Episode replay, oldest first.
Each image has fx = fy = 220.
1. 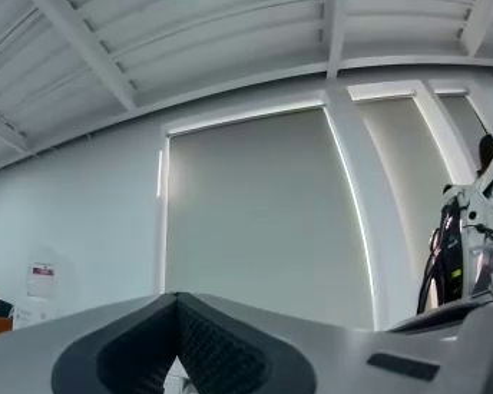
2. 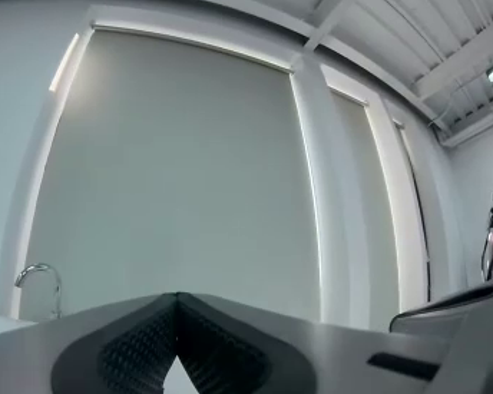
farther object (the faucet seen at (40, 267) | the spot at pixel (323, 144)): the spot at pixel (323, 144)
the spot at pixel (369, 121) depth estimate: 7.0 feet
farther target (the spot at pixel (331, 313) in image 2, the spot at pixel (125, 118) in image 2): the spot at pixel (331, 313) in image 2
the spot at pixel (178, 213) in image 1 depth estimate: 5.8 feet
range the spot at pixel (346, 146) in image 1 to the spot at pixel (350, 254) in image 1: 2.7 feet
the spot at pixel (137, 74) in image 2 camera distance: 3.4 feet
